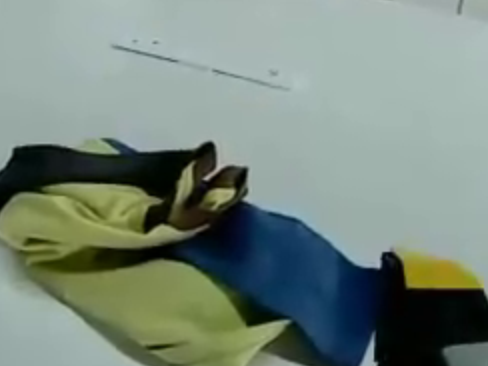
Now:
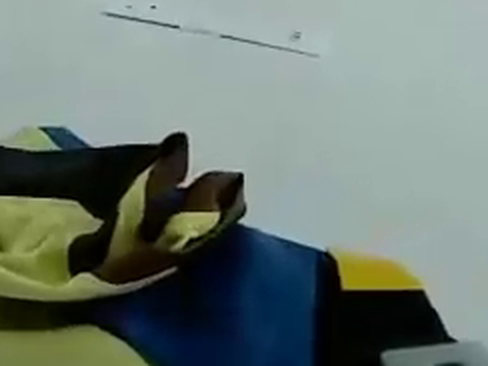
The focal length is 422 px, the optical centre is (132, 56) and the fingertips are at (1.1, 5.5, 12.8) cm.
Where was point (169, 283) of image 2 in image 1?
[207, 231]
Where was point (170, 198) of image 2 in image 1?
[206, 180]
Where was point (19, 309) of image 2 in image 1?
[110, 255]
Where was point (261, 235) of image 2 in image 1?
[252, 207]
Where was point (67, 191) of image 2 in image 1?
[129, 180]
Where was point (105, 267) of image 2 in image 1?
[170, 222]
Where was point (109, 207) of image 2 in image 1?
[167, 187]
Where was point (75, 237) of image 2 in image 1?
[148, 206]
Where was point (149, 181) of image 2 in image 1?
[193, 170]
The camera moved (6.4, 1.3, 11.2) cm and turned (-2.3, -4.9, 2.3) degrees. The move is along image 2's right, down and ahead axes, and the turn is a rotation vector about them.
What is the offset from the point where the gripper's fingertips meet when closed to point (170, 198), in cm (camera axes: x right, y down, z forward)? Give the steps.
In image 1: (206, 180)
Lens distortion: small
Corrected for the turn = (206, 180) rotated by (2.3, 4.9, -2.3) degrees = (247, 160)
Disparity in x = 247 - 170 = 77 px
Pixels from centre = 247 - 132 = 115 px
Depth = (focal length * move right - pixels from centre * move ahead) / disparity = (422 * 6.4 - 115 * 11.2) / 77 = (2700.8 - 1288) / 77 = 1412.8 / 77 = 18.3 cm
Right of the camera ~ 1.7 cm
Down from the camera ~ 6.4 cm
Offset = (right, down, depth) - fingertips = (1.7, 6.4, 18.3) - (1.1, 5.5, 12.8) = (0.6, 0.9, 5.5) cm
Between the fingers? no
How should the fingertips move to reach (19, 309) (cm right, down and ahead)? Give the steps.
In image 1: (110, 255)
Lens distortion: too large to triangulate
Depth by eye ~ 15.8 cm
Right of the camera ~ -5.0 cm
Down from the camera ~ 11.2 cm
Offset = (right, down, depth) - fingertips = (-5.0, 11.2, 15.8) - (1.1, 5.5, 12.8) = (-6.1, 5.7, 3.0) cm
Between the fingers? no
